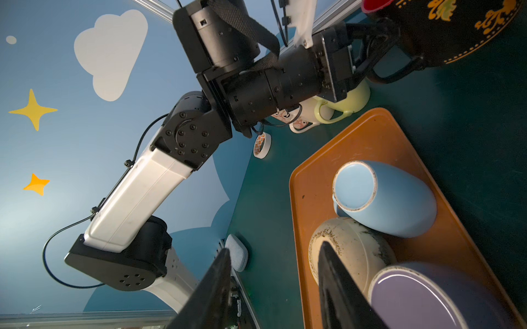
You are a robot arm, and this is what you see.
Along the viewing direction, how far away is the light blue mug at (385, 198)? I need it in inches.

Around 7.6 inches

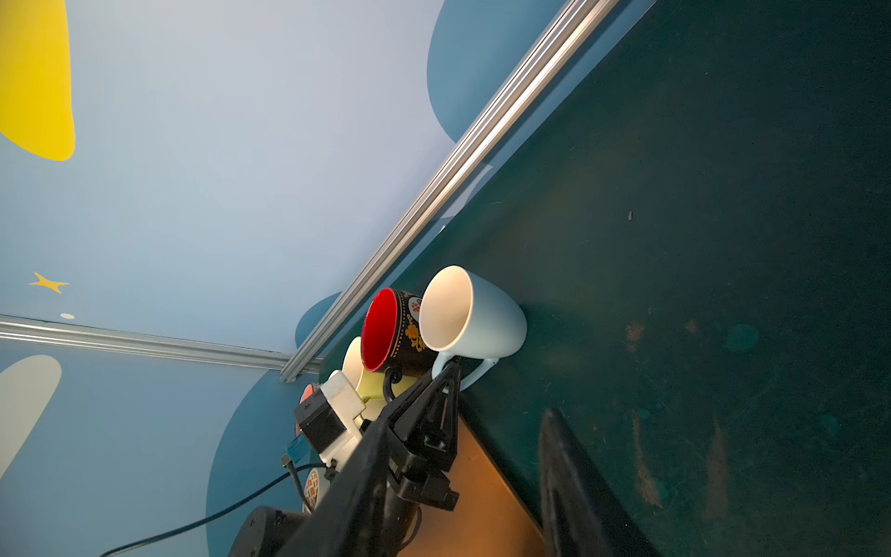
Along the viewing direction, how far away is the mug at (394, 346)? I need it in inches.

Around 14.8 inches

